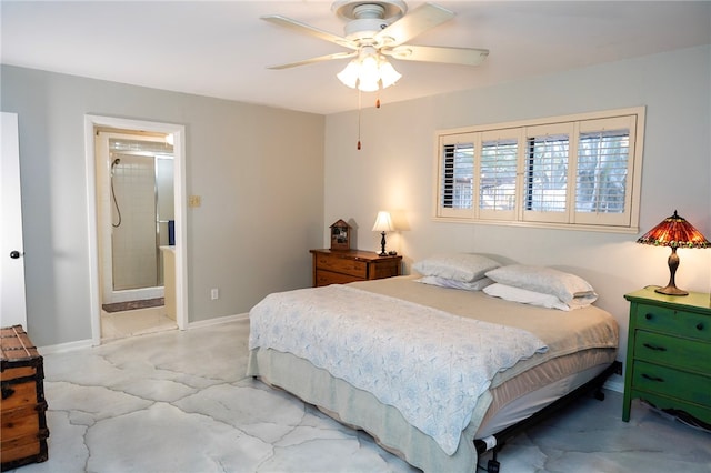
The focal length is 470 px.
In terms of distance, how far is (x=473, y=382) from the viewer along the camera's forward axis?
6.86 ft

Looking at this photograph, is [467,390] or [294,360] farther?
[294,360]

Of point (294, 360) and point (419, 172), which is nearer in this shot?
point (294, 360)

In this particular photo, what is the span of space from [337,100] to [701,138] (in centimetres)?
309

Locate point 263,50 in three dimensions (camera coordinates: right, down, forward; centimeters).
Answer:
(-61, -124, 312)

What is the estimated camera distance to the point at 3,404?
7.51 ft

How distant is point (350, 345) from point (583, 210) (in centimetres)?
212

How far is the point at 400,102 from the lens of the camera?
15.8 ft

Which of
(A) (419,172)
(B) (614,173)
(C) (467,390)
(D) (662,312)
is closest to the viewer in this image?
(C) (467,390)

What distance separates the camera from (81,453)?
2.45m

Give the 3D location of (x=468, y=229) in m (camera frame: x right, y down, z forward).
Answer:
(1.03, -0.07, 4.29)

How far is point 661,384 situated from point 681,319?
421mm

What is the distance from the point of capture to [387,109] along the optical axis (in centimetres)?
497

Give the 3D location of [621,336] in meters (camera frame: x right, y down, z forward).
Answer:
(1.91, 0.72, 3.38)

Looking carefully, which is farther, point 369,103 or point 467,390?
point 369,103

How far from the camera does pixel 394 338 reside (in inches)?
97.2

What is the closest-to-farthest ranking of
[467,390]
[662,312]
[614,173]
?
1. [467,390]
2. [662,312]
3. [614,173]

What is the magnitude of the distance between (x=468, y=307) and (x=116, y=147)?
5171 millimetres

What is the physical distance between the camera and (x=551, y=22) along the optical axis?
258 centimetres

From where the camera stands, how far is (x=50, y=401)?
10.0 ft

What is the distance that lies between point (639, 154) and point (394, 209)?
7.65 feet

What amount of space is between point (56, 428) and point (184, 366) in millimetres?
1083

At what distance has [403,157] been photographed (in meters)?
4.84
